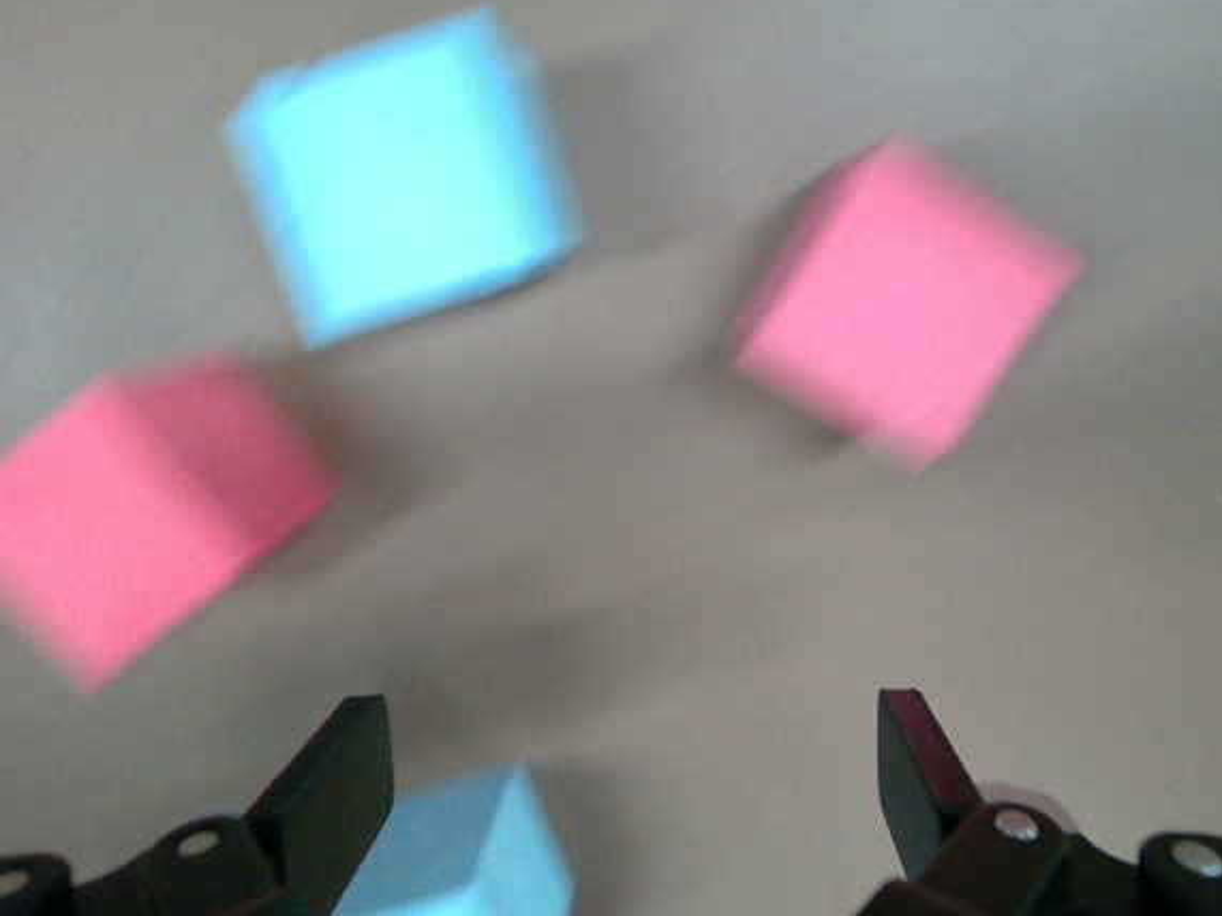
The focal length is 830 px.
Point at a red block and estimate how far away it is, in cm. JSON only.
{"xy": [167, 476], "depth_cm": 21.9}
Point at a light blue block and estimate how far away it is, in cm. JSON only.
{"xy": [401, 168], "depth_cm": 20.5}
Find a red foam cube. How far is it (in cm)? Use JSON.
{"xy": [906, 294], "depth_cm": 21.1}
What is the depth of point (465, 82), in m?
0.201
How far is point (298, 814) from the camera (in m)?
0.114
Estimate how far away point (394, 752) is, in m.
0.297
